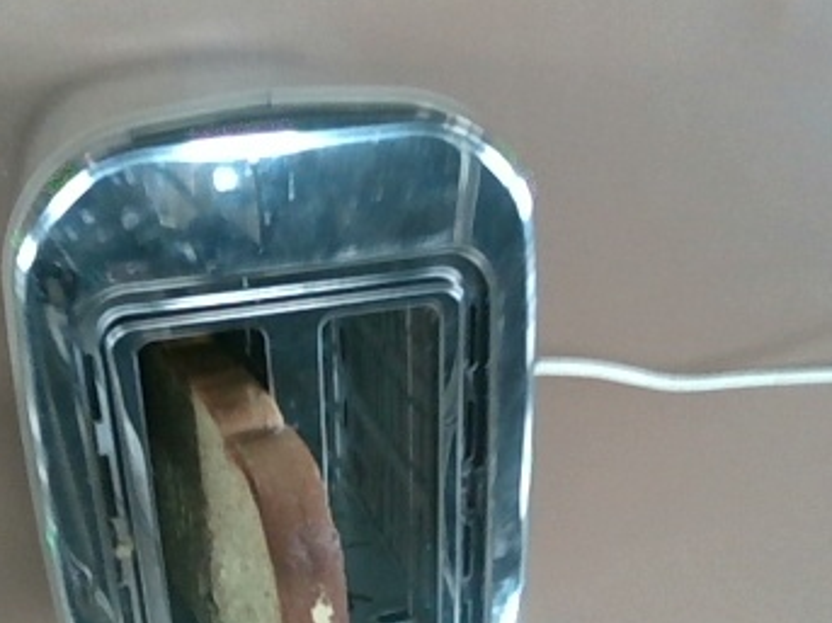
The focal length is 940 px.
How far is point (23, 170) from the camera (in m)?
0.407
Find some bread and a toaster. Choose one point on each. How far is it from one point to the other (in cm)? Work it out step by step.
Bread: pixel (253, 544), depth ≈ 25.1 cm
Toaster: pixel (338, 231), depth ≈ 25.8 cm
Gap across the image ≈ 8.8 cm
Depth gap = 25.8 - 25.1 = 0.7 cm
Distance = sqrt(gap across the image^2 + depth gap^2) = sqrt(8.8^2 + 0.7^2) = 8.8 cm
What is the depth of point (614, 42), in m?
0.450
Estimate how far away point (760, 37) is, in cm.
46.7
